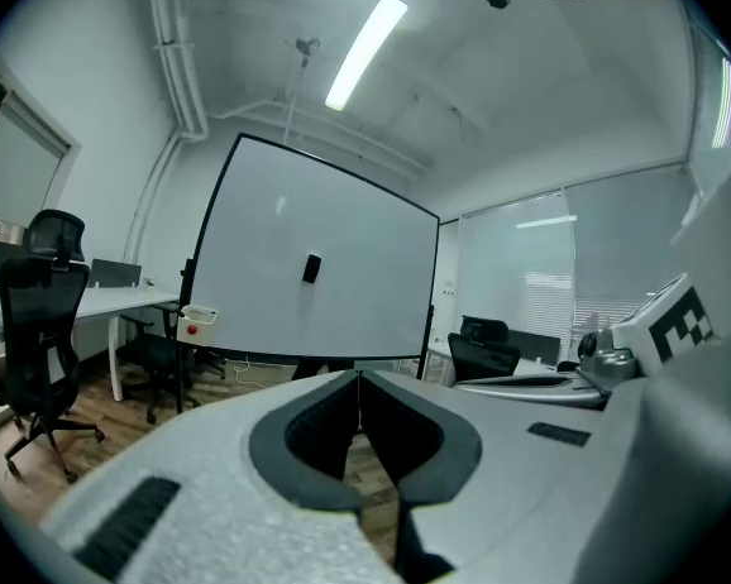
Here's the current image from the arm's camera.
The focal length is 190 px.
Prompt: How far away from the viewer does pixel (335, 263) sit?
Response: Roughly 0.80 m from the viewpoint.

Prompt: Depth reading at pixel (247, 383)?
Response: That's 1.79 m.

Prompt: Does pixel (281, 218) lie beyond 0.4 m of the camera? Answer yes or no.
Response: yes

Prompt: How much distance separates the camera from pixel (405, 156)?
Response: 2.63 m from the camera.

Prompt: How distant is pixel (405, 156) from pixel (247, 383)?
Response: The distance is about 3.85 m.

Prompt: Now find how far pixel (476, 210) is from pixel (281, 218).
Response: About 2.32 m.

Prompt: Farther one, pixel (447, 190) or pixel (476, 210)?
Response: Pixel (447, 190), I'd say.

